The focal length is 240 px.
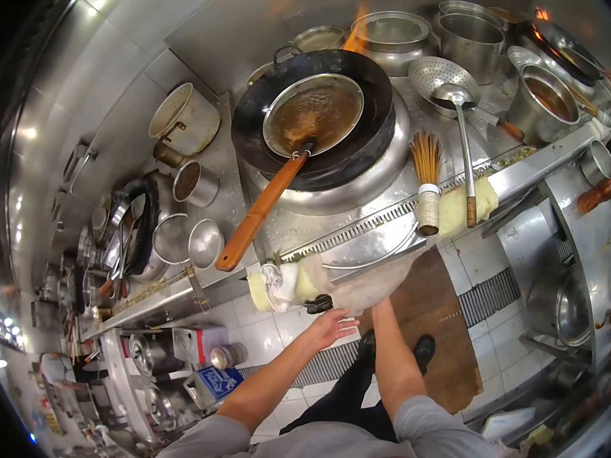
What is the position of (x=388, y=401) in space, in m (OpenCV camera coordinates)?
(0.154, 0.343, 0.348)

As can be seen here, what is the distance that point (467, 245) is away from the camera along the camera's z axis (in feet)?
3.80

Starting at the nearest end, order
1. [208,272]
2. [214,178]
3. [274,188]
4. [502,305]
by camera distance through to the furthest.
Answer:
[274,188]
[208,272]
[214,178]
[502,305]

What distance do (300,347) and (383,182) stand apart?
0.47m

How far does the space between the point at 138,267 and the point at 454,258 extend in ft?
5.38

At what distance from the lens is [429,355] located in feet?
3.33

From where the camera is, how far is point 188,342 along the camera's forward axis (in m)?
1.34

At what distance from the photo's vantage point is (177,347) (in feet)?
4.46

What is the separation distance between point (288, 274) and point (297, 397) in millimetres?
1287

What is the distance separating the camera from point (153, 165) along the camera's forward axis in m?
1.22

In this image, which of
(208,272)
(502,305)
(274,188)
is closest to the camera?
(274,188)

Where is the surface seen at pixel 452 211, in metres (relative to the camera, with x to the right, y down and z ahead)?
(0.357, -0.044, 0.488)

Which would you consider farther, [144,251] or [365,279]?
[144,251]

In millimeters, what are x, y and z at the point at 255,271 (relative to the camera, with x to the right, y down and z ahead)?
(-146, 122, 666)

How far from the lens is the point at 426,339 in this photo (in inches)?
41.03

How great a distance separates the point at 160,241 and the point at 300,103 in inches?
30.06

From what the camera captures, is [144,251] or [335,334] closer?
[335,334]

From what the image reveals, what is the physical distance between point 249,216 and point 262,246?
1.109 feet

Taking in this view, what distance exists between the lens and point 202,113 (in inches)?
31.74

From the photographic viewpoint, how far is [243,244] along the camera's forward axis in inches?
14.42

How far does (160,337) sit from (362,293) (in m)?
1.64

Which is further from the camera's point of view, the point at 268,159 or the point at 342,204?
the point at 342,204

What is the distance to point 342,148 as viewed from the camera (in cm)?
52.8
